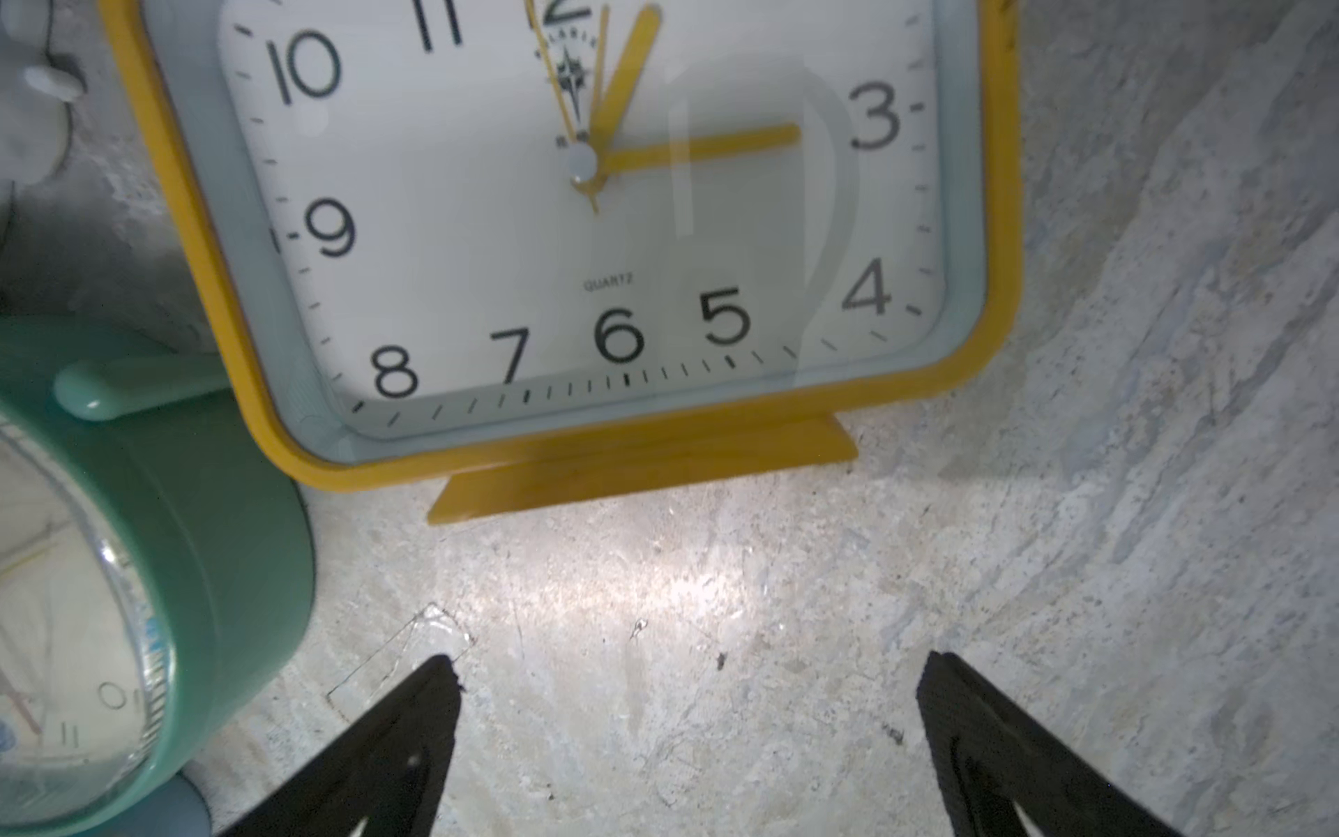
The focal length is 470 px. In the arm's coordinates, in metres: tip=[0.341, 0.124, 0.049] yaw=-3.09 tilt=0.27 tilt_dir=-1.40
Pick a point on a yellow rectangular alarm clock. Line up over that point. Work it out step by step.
Yellow rectangular alarm clock: at (569, 242)
Going straight down, the gripper lands at: (689, 557)
Error right in the image ≈ -0.026 m
Error up in the image ≈ 0.082 m
Image right, in the arm's axes = (cos(yaw), sin(yaw)) = (cos(-3.09), sin(-3.09)) = (-0.999, -0.052)
Image up, in the arm's axes = (-sin(yaw), cos(yaw)) = (0.052, -0.999)
Move = error right × image right + error up × image up = -0.026 × (-0.999, -0.052) + 0.082 × (0.052, -0.999) = (0.030, -0.081) m
New position = tip + move = (0.341, 0.124) + (0.030, -0.081) = (0.371, 0.043) m
Distance to move = √(0.030² + (-0.081)²) = 0.086 m
Lined up already (within 0.02 m)? 0.086 ≥ 0.02, so no
